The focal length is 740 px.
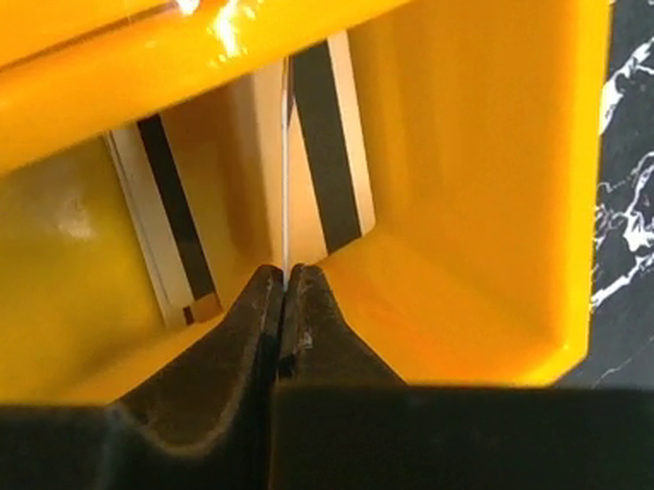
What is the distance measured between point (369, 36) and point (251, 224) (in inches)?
2.33

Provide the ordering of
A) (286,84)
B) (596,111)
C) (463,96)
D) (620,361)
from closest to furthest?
(596,111) → (463,96) → (286,84) → (620,361)

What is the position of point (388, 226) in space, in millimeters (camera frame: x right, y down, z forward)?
(18, -6, 223)

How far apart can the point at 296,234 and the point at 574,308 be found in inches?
3.11

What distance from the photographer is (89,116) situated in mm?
87

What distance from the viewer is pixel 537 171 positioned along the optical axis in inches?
6.12

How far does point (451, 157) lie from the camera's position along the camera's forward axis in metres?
0.181

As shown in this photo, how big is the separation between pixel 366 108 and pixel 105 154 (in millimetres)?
72

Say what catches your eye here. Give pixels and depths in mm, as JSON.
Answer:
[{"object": "orange tray", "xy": [115, 40], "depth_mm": 86}]

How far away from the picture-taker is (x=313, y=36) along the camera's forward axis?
9.9 centimetres

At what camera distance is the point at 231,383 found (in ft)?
0.278

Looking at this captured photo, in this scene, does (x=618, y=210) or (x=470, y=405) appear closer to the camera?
(x=470, y=405)

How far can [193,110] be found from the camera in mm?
177

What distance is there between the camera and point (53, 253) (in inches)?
6.99

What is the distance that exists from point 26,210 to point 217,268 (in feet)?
0.182

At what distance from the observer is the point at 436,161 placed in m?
0.188

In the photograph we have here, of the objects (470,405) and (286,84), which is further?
(286,84)

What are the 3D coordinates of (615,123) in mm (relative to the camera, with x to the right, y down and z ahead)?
(116, -49, 294)
